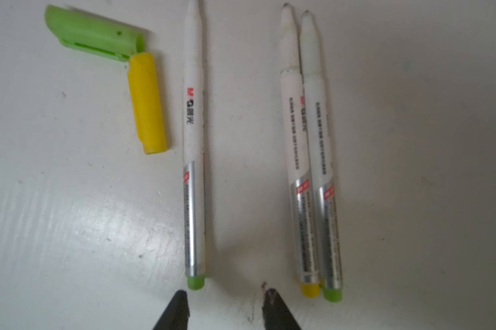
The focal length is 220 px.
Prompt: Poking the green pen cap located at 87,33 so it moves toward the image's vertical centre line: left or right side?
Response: left

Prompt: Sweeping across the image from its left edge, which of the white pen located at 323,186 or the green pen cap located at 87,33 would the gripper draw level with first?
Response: the green pen cap

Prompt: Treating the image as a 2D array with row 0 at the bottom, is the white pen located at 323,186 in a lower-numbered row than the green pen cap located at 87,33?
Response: yes

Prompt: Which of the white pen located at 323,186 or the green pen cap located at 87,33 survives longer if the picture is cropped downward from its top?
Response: the white pen

